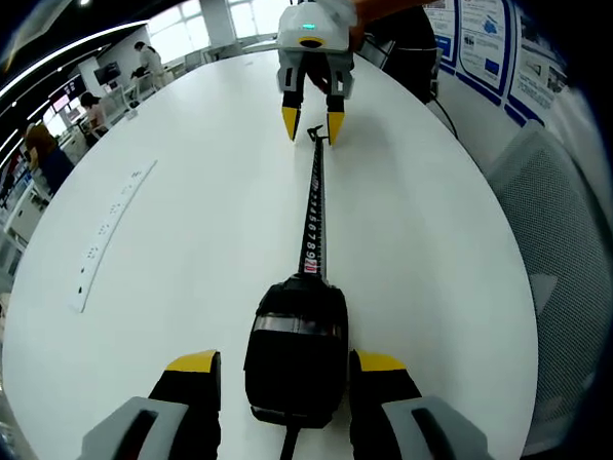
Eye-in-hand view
Query: Which one is more in the foreground, the spot at pixel (426, 171) or the spot at pixel (126, 311)?
Result: the spot at pixel (126, 311)
Query: how far away is the spot at pixel (178, 329) from the camera in this shot
Use millimeters.
Result: 152 mm
Query: Distance of the spot at pixel (375, 265) from the lens? Use millimeters.
Result: 183 mm
Query: Between the spot at pixel (322, 148) and the spot at pixel (357, 322), which is at greater depth?
Result: the spot at pixel (322, 148)
Query: Straight-line distance, the spot at pixel (322, 148) to the spot at pixel (178, 329)? Use millimeters.
Result: 279 mm
Query: At what distance from the camera does the spot at pixel (444, 349) appear? Use millimeters.
Result: 134 mm
